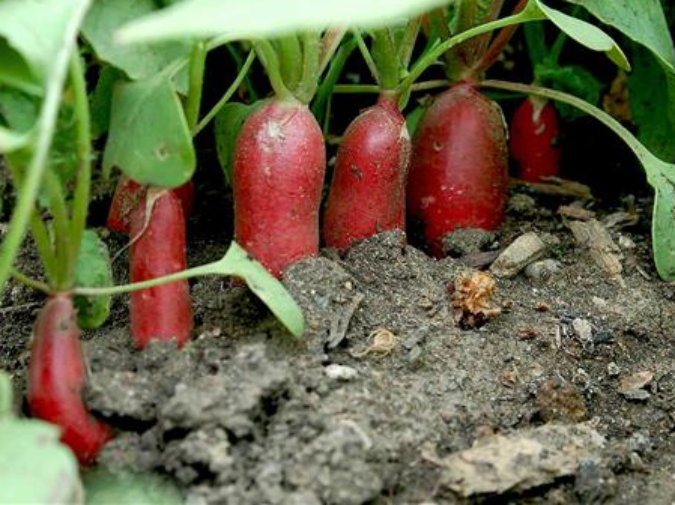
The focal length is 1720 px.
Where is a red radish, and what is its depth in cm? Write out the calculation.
Pixel: (278, 184)
Edges: (275, 275), (281, 101)
Span in the image = sqrt((281 - 275)^2 + (275 - 101)^2) = 174 px
True span: about 4.8 cm
Depth = focal length * true span / span in the image = 1720 * 4.8 / 174 = 47.4 cm
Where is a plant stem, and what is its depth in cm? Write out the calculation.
Pixel: (81, 166)
Edges: (72, 283), (78, 54)
Span in the image = sqrt((78 - 72)^2 + (283 - 54)^2) = 229 px
True span: about 5.5 cm
Depth = focal length * true span / span in the image = 1720 * 5.5 / 229 = 41.3 cm
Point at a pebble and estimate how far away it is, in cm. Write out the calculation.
Pixel: (519, 256)
Edges: (493, 272), (540, 239)
Span in the image = sqrt((540 - 493)^2 + (272 - 239)^2) = 57 px
True span: about 1.7 cm
Depth = focal length * true span / span in the image = 1720 * 1.7 / 57 = 51.3 cm
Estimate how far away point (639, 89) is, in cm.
57.8
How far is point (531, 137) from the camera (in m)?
0.581
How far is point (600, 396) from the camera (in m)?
0.475
